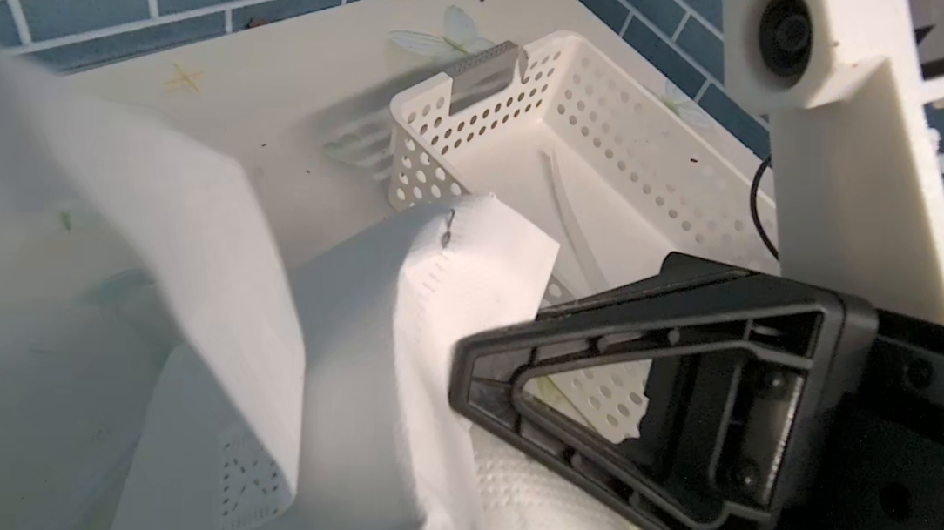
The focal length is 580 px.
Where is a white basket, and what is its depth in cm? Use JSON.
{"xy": [573, 144], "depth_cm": 54.4}
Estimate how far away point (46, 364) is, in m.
0.322
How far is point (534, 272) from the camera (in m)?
0.158
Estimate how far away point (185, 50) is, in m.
0.474
